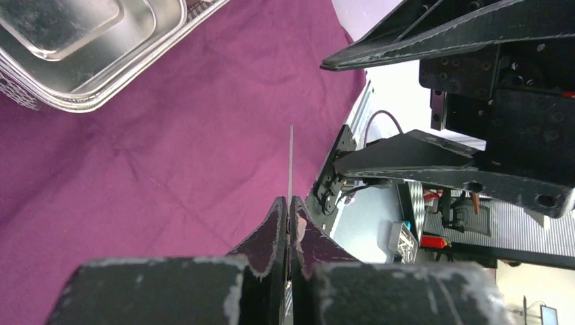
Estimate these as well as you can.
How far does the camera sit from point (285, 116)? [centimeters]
approximately 48.6 cm
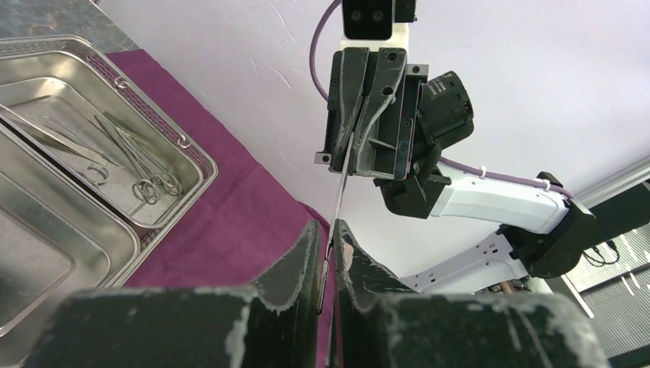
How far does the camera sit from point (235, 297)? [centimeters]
approximately 3.3 cm
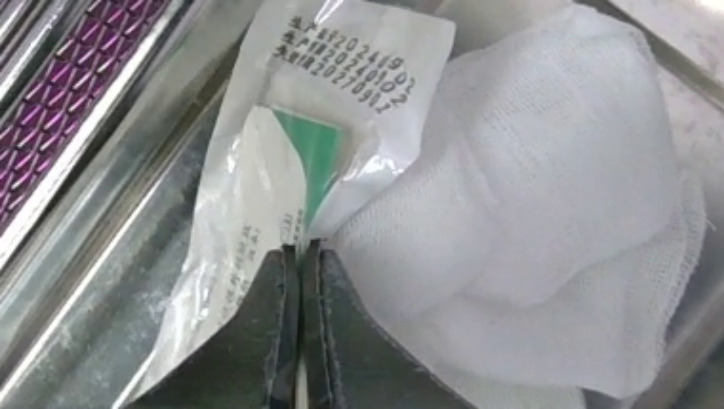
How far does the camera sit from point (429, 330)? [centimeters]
approximately 16.3 cm
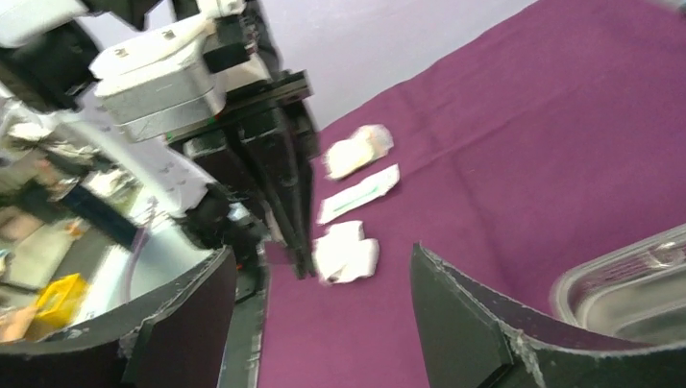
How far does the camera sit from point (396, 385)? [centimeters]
approximately 37.9 cm
